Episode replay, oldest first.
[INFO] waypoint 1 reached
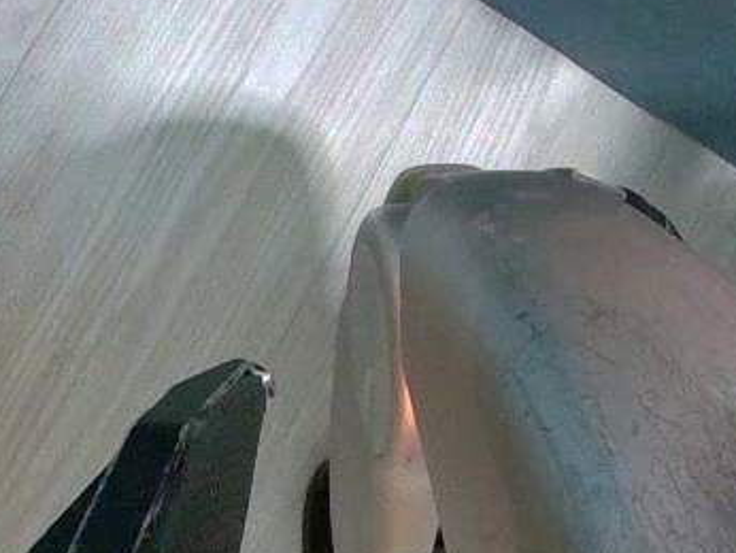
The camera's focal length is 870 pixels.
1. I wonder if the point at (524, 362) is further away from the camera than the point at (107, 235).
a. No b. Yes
a
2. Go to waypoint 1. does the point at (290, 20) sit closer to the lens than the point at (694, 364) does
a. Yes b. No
b
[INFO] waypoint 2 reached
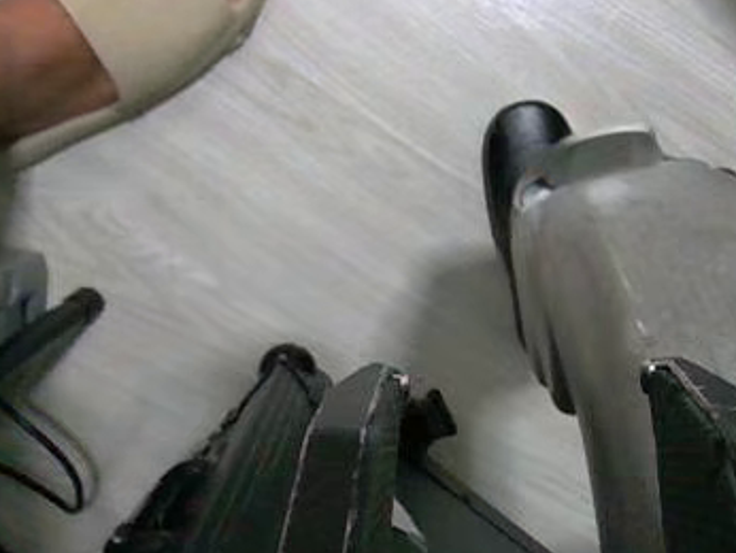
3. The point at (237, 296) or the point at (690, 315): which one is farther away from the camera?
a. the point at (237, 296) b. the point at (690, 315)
a
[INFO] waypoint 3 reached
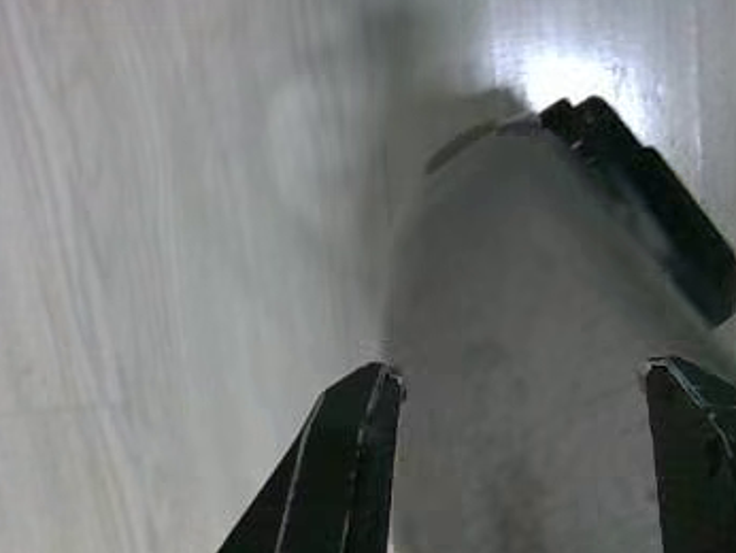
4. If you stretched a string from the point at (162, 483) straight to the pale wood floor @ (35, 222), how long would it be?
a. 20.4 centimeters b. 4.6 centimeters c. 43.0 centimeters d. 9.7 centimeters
a
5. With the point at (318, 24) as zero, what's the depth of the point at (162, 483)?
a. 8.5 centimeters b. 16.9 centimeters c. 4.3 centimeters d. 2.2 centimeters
a
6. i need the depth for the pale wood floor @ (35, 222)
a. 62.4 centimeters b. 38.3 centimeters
a
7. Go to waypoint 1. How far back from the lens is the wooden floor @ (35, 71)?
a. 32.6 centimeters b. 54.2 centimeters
b
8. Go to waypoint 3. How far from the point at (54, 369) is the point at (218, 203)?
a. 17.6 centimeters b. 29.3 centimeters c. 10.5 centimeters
a
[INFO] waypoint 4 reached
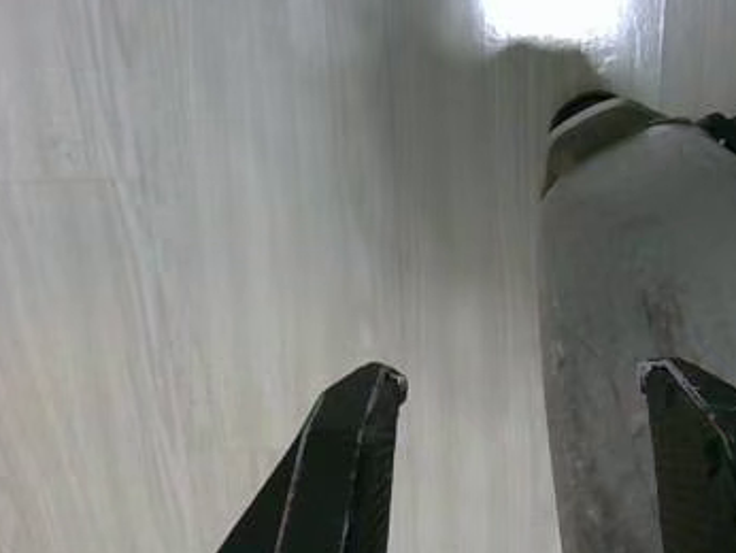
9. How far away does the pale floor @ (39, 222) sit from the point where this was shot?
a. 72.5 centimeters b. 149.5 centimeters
a
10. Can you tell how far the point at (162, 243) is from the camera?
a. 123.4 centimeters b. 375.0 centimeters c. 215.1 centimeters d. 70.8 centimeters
d
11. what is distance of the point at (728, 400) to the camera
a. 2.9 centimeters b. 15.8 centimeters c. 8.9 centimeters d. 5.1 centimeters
c
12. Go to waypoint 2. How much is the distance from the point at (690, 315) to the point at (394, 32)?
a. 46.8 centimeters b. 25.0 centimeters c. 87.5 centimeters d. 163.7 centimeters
a
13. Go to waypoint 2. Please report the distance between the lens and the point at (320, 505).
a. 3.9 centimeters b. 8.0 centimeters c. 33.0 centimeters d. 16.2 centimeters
b
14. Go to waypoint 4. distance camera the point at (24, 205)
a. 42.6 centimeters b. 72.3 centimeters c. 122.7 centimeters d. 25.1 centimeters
b
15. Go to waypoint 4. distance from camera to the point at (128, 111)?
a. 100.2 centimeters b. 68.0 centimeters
b
